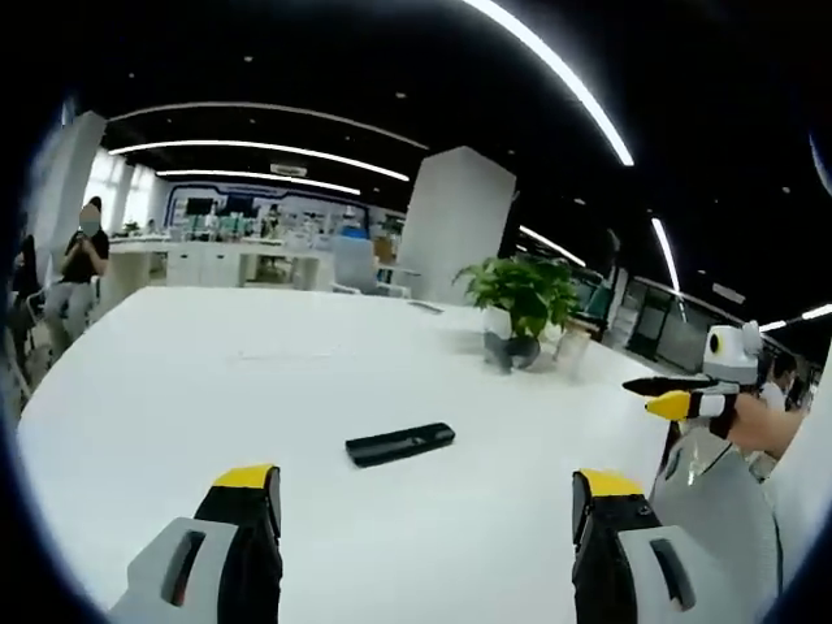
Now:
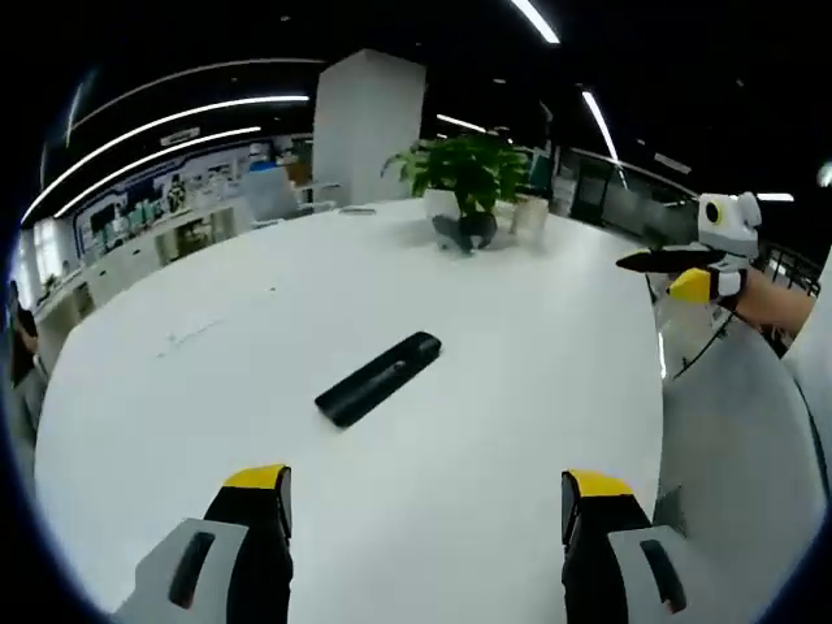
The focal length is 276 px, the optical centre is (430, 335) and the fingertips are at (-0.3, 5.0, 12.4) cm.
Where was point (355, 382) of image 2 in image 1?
[379, 441]
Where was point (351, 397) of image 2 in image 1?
[373, 449]
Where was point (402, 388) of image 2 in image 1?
[415, 456]
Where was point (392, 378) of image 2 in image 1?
[409, 448]
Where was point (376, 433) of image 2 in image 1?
[385, 483]
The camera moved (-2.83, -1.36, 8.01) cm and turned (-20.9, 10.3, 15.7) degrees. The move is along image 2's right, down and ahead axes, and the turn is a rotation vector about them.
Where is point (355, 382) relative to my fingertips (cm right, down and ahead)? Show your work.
Match in image 1: (379, 441)
Lens distortion: too large to triangulate
Estimated depth ≈ 25.7 cm
Right of the camera ≈ -7.2 cm
Down from the camera ≈ 4.5 cm
From the fingertips = (right, down, depth) - fingertips = (-7.2, 4.5, 25.7) - (-0.3, 5.0, 12.4) = (-6.9, -0.5, 13.3) cm
Would the fingertips close on that exact spot? no
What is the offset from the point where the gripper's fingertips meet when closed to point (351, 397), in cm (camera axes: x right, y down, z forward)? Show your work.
Match in image 1: (373, 449)
Lens distortion: too large to triangulate
Estimated depth ≈ 24.1 cm
Right of the camera ≈ -7.2 cm
Down from the camera ≈ 5.6 cm
From the fingertips = (right, down, depth) - fingertips = (-7.2, 5.6, 24.1) - (-0.3, 5.0, 12.4) = (-6.9, 0.6, 11.7) cm
Would the fingertips close on that exact spot? no
